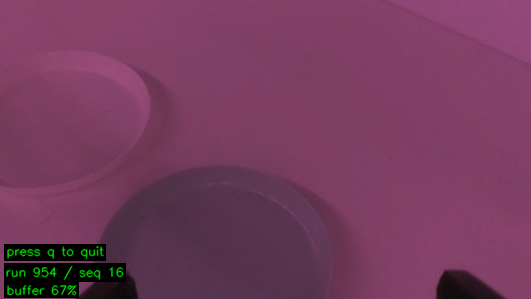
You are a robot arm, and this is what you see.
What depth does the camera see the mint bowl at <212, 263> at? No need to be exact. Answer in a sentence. Along the camera's viewing axis, the mint bowl at <212, 263> is 18 in out.
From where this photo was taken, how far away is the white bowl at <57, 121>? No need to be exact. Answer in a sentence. From the viewpoint of this photo, the white bowl at <57, 121> is 23 in away.
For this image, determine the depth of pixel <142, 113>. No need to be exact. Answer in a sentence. From where the picture was taken, pixel <142, 113> is about 23 in away.
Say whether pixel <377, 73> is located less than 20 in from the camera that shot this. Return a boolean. false
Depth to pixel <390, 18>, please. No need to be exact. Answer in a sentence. From the lens, pixel <390, 18> is about 27 in away.
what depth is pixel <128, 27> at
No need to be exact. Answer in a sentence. In this image, the depth of pixel <128, 27> is roughly 27 in.
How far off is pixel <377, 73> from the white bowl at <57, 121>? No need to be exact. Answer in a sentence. The distance from the white bowl at <57, 121> to pixel <377, 73> is 13 in.
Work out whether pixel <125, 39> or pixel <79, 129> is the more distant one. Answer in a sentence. Of pixel <125, 39> and pixel <79, 129>, the one sitting further away is pixel <125, 39>.
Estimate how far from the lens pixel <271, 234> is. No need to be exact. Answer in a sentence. The distance from the camera to pixel <271, 234> is 19 in.
